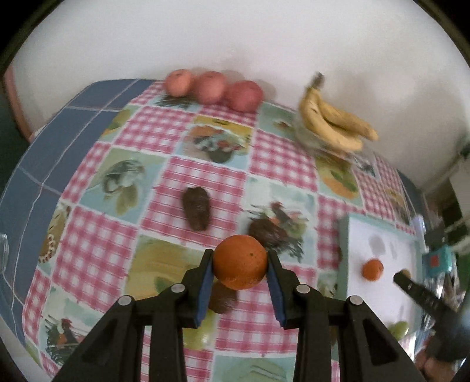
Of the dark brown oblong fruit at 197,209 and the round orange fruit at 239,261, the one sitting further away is the dark brown oblong fruit.
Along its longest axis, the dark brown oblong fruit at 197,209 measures 5.4 cm.
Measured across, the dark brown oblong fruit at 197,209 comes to 3.4 cm.
